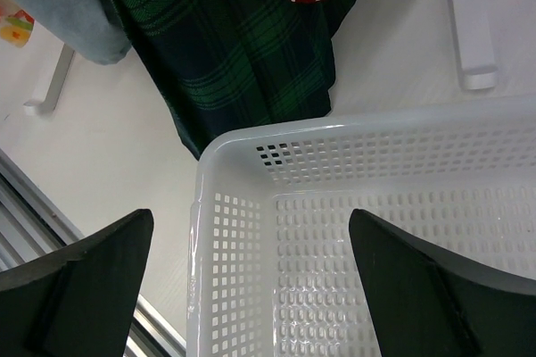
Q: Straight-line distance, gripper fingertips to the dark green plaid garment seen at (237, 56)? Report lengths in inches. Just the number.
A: 5.8
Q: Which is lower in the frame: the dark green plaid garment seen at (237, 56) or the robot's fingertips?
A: the robot's fingertips
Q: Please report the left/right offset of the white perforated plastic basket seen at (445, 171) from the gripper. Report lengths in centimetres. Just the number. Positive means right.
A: 18.1
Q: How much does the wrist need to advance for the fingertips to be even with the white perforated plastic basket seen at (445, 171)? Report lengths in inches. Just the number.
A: 5.0
